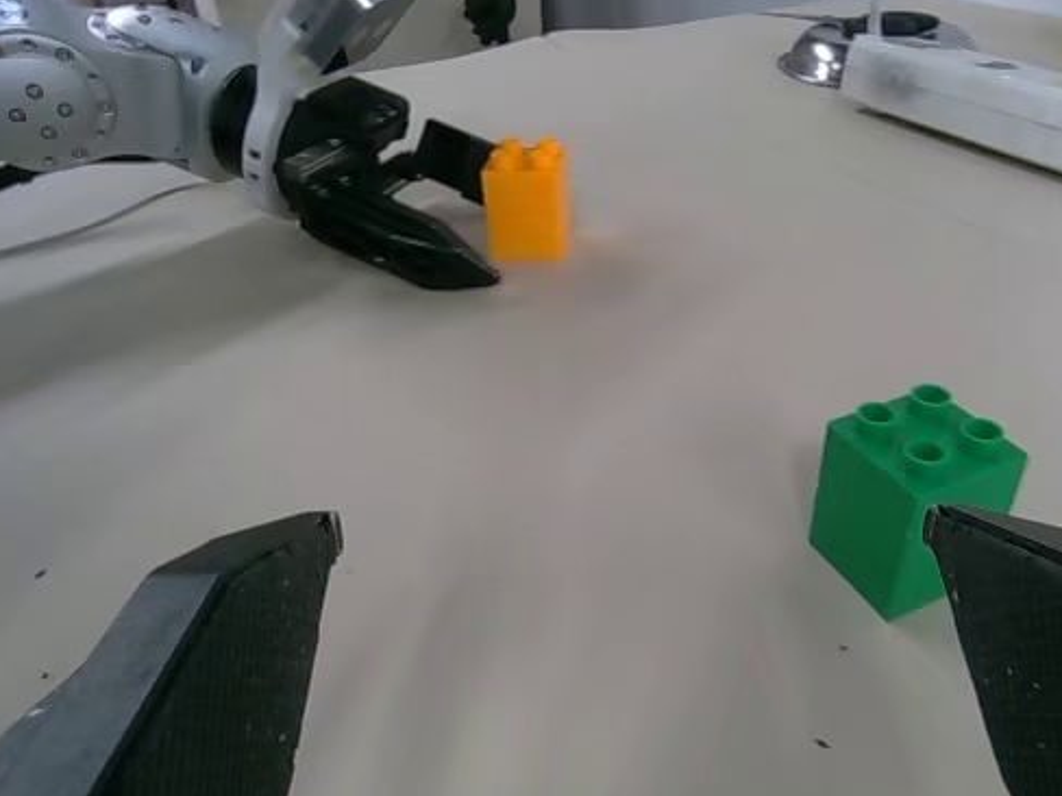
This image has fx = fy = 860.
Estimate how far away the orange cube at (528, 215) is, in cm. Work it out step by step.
Physical size ≈ 4.5 cm
Endpoints: (525, 148), (530, 258)
Apparent size = √((530 − 525)² + (258 − 148)²) = 110 px
Distance from the camera = focal length × physical size ÷ apparent size = 860 × 4.5 ÷ 110 = 35.2 cm
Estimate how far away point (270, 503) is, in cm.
25.0
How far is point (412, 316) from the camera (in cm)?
33.8
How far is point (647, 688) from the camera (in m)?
0.19
